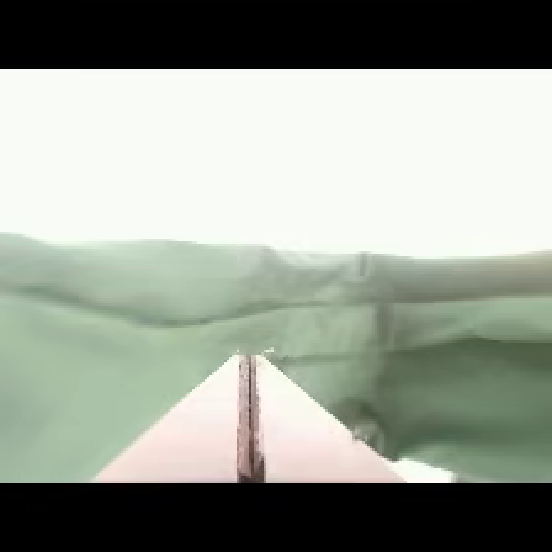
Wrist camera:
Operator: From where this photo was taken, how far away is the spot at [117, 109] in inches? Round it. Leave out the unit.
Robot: 14
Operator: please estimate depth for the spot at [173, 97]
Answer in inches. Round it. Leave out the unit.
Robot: 15
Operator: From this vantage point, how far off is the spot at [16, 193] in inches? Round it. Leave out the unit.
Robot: 12
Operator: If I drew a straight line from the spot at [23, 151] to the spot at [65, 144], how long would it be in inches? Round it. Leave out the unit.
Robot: 1
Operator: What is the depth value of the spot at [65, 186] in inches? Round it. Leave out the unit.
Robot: 13
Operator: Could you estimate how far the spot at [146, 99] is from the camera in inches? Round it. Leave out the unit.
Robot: 14
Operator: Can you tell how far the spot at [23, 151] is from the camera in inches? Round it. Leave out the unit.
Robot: 12
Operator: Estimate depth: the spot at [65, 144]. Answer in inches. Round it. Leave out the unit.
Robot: 13
